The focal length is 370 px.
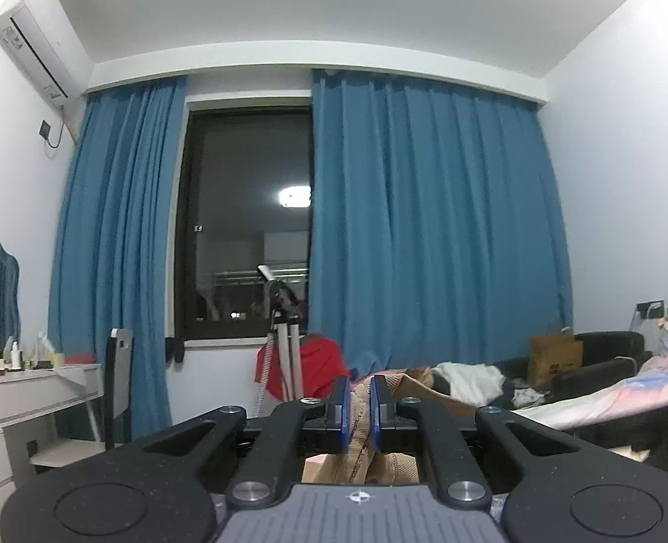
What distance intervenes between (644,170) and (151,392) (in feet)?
9.905

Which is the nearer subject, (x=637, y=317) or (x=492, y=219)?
(x=637, y=317)

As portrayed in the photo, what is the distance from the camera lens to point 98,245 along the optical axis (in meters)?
1.866

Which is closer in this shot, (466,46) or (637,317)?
(637,317)

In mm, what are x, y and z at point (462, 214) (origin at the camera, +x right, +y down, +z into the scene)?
(793, -360, 2177)

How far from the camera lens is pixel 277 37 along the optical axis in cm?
199.9

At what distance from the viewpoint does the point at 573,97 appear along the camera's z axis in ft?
6.469

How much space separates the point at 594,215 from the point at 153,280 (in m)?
2.722

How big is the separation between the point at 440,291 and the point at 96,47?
2.763 meters

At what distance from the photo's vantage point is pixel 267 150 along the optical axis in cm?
225.5

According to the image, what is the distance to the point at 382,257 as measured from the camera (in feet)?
6.661

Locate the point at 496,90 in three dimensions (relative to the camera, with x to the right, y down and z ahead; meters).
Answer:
(1.148, -1.335, 2.244)

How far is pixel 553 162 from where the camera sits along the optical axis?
2.315 m

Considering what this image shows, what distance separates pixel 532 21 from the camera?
1717mm

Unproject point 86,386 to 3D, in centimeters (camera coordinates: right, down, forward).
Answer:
(-120.8, 53.0, 141.2)

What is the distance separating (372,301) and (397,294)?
158 mm

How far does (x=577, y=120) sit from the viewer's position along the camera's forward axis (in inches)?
77.85

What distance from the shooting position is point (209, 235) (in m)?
2.155

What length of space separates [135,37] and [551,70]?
115.92 inches

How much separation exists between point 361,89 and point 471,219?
1.103 metres
